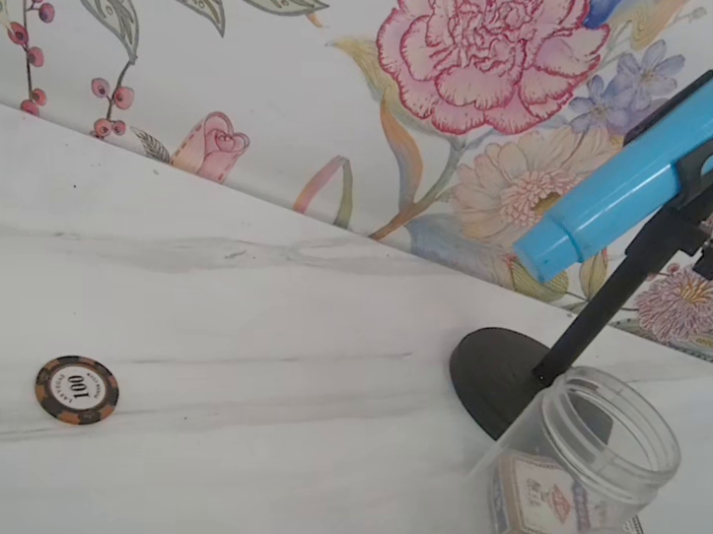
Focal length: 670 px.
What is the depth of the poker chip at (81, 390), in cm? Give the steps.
Actual span ≈ 3.9 cm
Endpoints: (35, 390), (117, 390)
Apparent span = 117 - 35 = 82 px
Distance = focal length · actual span / apparent span = 670 · 3.9 / 82 = 31.9 cm
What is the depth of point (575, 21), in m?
0.471
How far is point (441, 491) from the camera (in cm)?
36.8
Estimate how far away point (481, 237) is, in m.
0.579
